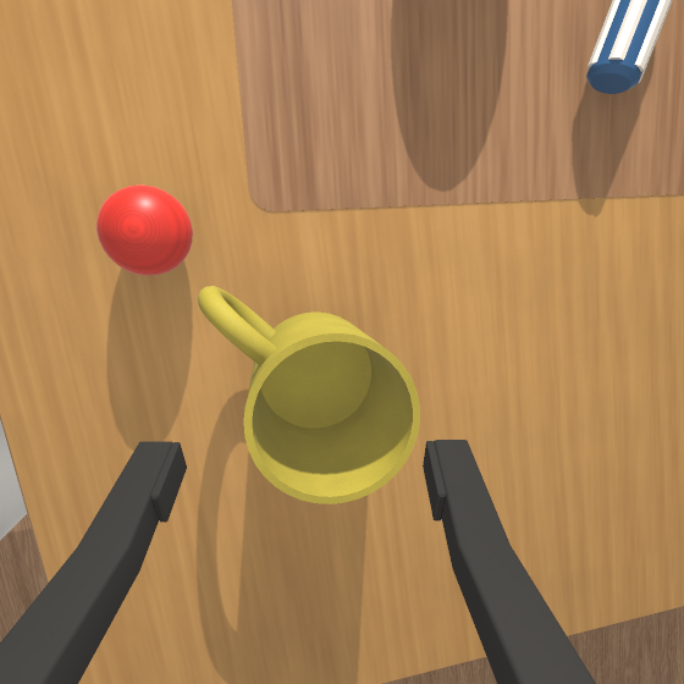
[INFO] the mug at [319, 402] to the point at [334, 556] dist: 9.7 cm
[INFO] distance from camera to the point at [611, 251]: 26.1 cm
[INFO] the point at [260, 523] z-depth: 25.6 cm
[INFO] range to the ball at [144, 230]: 18.6 cm
